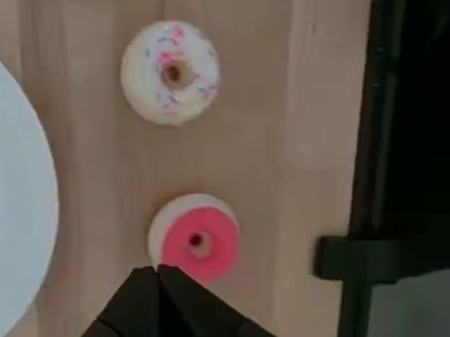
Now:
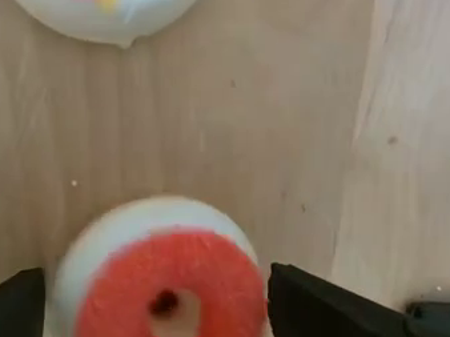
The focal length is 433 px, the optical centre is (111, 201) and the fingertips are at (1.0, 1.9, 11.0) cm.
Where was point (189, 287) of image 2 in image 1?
[206, 232]
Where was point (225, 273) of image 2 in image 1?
[221, 227]
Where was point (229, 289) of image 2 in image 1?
[223, 233]
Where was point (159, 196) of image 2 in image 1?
[193, 193]
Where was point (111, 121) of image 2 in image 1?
[173, 159]
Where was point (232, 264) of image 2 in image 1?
[224, 223]
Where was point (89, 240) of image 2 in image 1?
[164, 212]
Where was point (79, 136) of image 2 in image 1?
[160, 166]
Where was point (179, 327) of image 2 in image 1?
[202, 249]
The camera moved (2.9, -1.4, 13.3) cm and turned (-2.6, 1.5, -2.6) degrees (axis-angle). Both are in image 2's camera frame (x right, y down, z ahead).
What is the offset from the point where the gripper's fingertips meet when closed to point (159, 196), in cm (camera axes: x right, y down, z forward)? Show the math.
Same point in image 1: (193, 193)
Lens distortion: small, but the point shifts too little to triangulate reliably
Depth ≈ 10.6 cm
Right of the camera = (x - centre x) × depth / focal length = (159 - 111) × 10.6 / 433 = 1.2 cm
Down from the camera = (y - centre y) × depth / focal length = (196 - 201) × 10.6 / 433 = -0.1 cm
Offset = (right, down, depth) - fingertips = (1.2, -0.1, 10.6) - (1.0, 1.9, 11.0) = (0.2, -2.0, -0.4) cm
Would the fingertips close on that exact spot? no
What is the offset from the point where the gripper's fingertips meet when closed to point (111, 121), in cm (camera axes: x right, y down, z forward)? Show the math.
Same point in image 1: (173, 159)
Lens distortion: small
Without the rotation = (173, 159) rotated by (2.6, -1.5, 2.6) degrees = (164, 142)
Parallax in x = 164 - 111 = 53 px
Pixels from centre = 164 - 111 = 53 px
Depth = (focal length × move right - pixels from centre × move ahead) / parallax = (433 × 2.9 - 53 × 13.3) / 53 = (1255.7 - 704.9) / 53 = 550.8 / 53 = 10.4 cm
Right of the camera = (x - centre x) × depth / focal length = (111 - 111) × 10.4 / 433 = 0.0 cm
Down from the camera = (y - centre y) × depth / focal length = (121 - 201) × 10.4 / 433 = -1.9 cm
Offset = (right, down, depth) - fingertips = (0.0, -1.9, 10.4) - (1.0, 1.9, 11.0) = (-1.0, -3.8, -0.6) cm
Would the fingertips close on that exact spot? no
